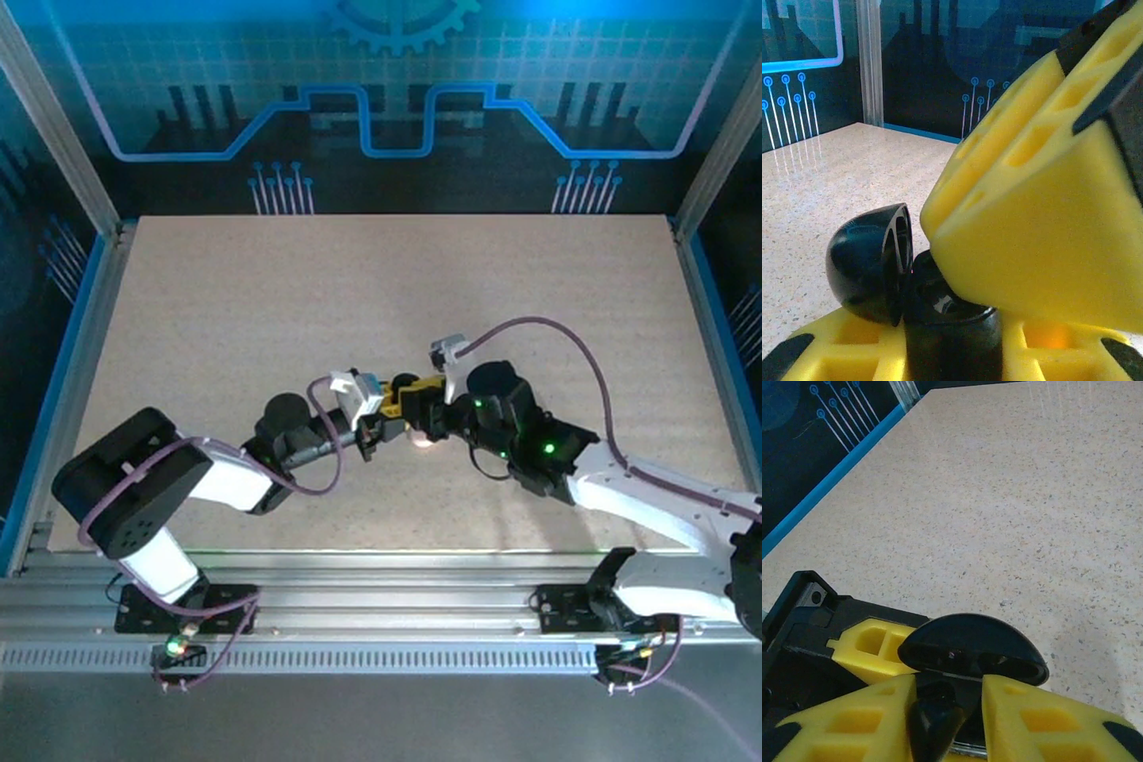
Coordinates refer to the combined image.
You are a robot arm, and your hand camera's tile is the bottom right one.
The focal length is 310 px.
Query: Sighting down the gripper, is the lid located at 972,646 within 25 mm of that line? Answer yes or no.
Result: yes
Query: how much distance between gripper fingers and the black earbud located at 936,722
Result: approximately 0.02 m
